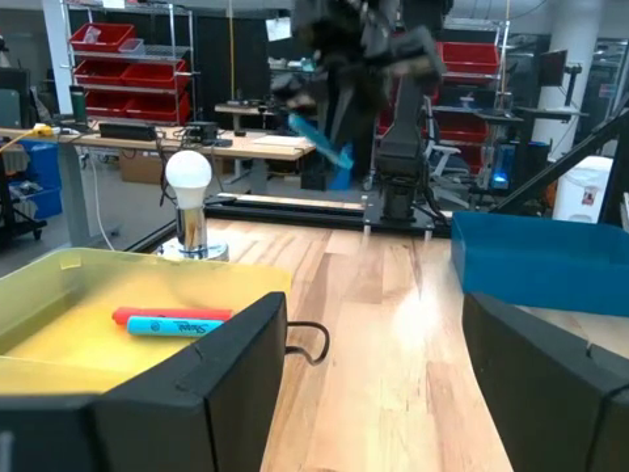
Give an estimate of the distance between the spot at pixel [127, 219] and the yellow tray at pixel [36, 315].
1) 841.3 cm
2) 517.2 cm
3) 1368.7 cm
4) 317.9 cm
4
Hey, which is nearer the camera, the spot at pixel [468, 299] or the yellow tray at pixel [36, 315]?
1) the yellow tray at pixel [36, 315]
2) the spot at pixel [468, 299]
2
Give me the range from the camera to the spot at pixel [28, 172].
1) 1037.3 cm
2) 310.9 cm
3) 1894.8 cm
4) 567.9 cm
2
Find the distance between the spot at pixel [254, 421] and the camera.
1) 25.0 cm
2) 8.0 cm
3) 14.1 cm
2
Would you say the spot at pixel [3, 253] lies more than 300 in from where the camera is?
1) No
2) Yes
1
